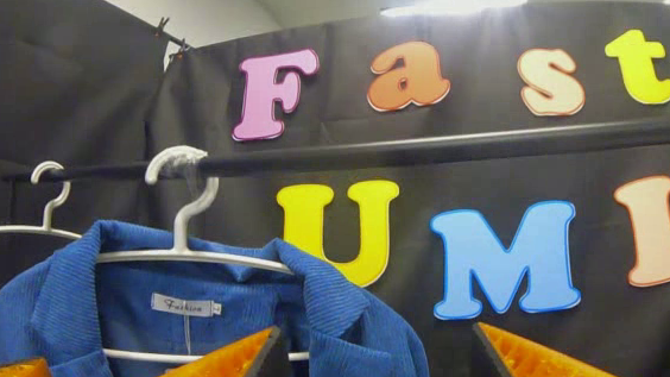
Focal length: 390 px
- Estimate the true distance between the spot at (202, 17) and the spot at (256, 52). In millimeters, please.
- ~1607 millimeters
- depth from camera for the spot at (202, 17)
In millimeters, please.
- ~2354 millimeters
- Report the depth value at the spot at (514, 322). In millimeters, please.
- ~716 millimeters
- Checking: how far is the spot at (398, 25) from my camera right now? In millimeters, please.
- ~1040 millimeters
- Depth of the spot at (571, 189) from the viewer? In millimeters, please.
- ~751 millimeters
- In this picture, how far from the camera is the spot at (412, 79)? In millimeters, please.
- ~973 millimeters
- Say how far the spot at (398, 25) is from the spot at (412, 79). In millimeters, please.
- ~233 millimeters
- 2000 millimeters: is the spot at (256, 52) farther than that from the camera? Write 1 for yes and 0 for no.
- 0
